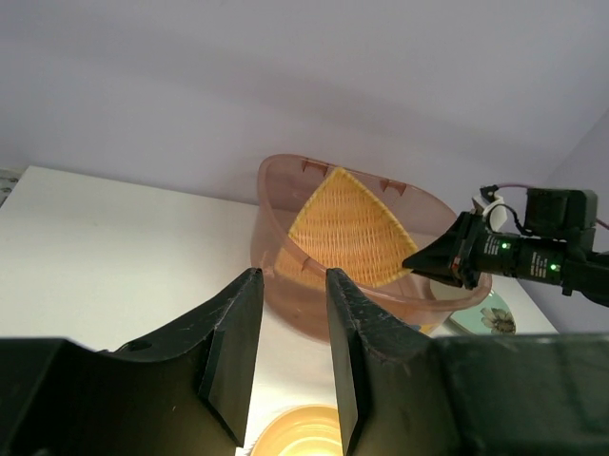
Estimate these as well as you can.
range offset the spot at (x=317, y=161) behind the spot at (x=268, y=382): 20.9 centimetres
range offset the spot at (x=337, y=434) behind the spot at (x=61, y=368): 42.7 centimetres
distance between the spot at (x=10, y=274) and the spot at (x=268, y=382): 36.4 centimetres
